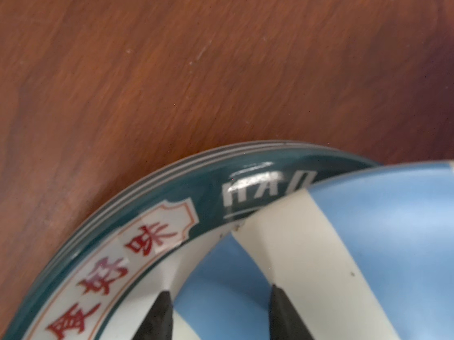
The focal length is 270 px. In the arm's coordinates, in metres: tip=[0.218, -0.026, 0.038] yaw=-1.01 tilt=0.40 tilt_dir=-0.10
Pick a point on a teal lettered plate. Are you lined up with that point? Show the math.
Teal lettered plate: at (109, 244)
Where the gripper would land: (202, 256)
Error right in the image: about -0.033 m
Error up in the image: about 0.026 m
Image right, in the arm's axes = (cos(yaw), sin(yaw)) = (cos(-1.01), sin(-1.01)) = (0.532, -0.847)
Image up, in the arm's axes = (-sin(yaw), cos(yaw)) = (0.847, 0.532)
Move = error right * image right + error up * image up = -0.033 * (0.532, -0.847) + 0.026 * (0.847, 0.532) = (0.004, 0.042) m
Goal = tip + move = (0.218, -0.026) + (0.004, 0.042) = (0.222, 0.016) m
Distance to move = sqrt(0.004^2 + 0.042^2) = 0.042 m
Lined up (within 0.02 m)? 0.042 >= 0.02, so no
